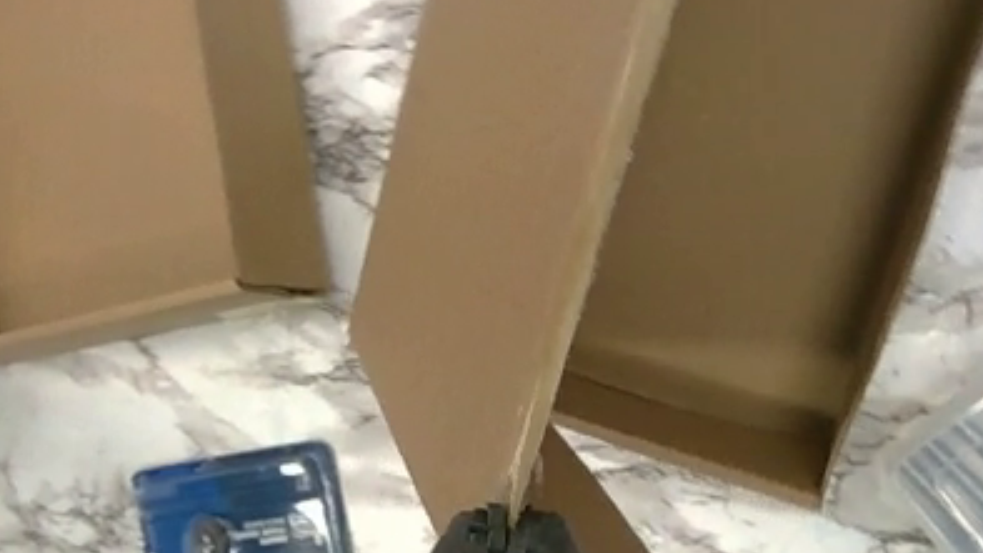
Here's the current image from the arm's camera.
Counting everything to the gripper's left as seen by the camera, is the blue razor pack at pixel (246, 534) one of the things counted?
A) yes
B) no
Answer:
A
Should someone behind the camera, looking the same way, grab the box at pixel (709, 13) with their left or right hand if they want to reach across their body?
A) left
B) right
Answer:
A
